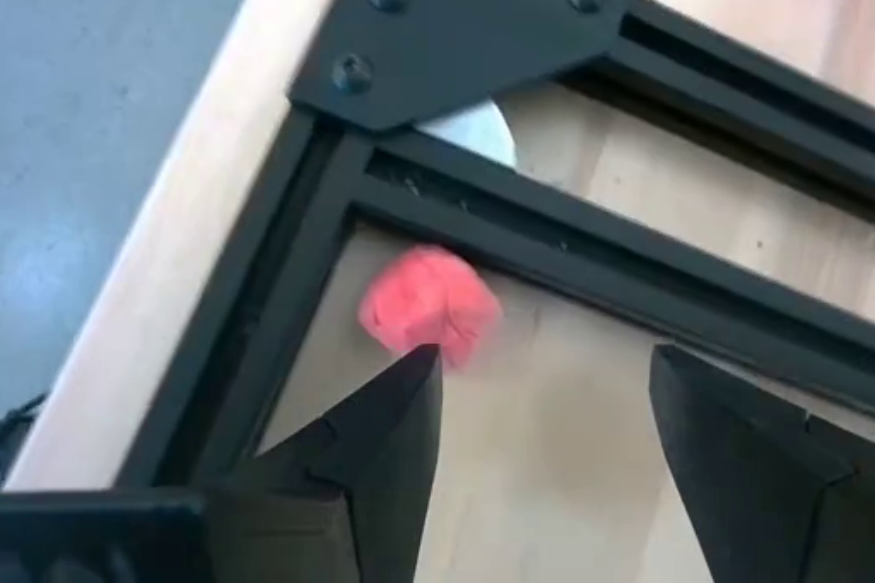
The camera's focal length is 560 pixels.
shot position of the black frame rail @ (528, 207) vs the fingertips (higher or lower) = Higher
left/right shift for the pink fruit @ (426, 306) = Left: 0.03 meters
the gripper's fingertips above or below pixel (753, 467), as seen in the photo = Above
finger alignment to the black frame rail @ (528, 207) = Left: 0.01 meters, up: 0.03 meters
